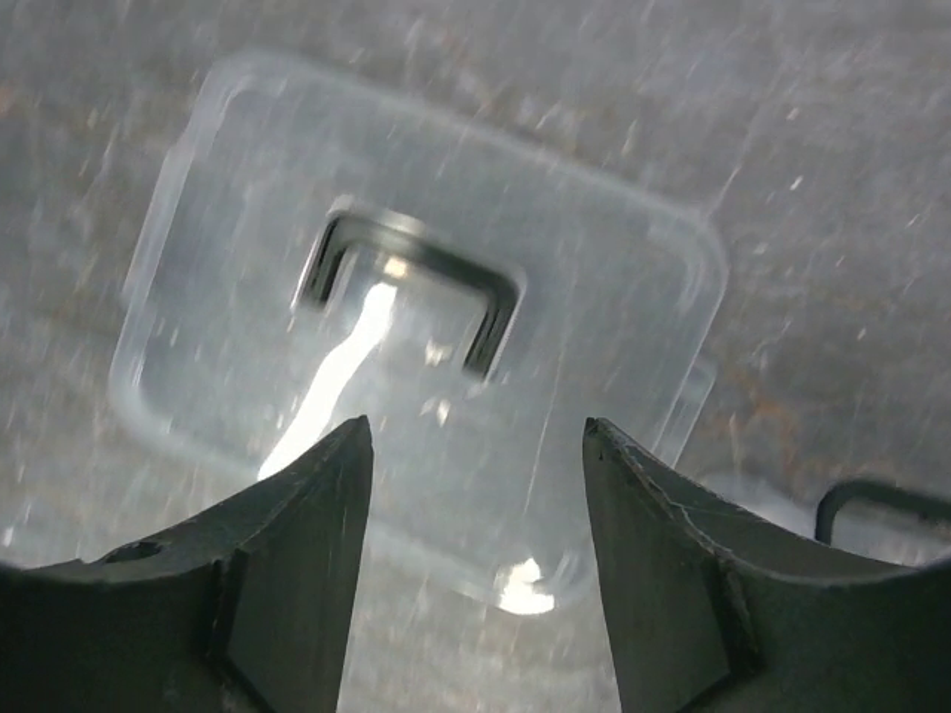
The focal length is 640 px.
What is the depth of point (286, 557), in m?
0.084
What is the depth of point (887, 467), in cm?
24.8
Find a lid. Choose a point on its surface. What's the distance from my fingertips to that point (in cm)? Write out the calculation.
Where the fingertips would meet: at (475, 431), depth ≈ 15.0 cm
Lid: at (400, 274), depth ≈ 26.7 cm
Forward = object depth - fingertip depth = 26.7 - 15.0 = 11.7 cm
Right of the fingertips ≈ -3.3 cm
Down from the fingertips ≈ -5.2 cm
Straight-line distance = sqrt(forward^2 + right^2 + down^2) = sqrt(11.7^2 + (-3.3)^2 + (-5.2)^2) = 13.2 cm
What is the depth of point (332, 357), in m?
0.274
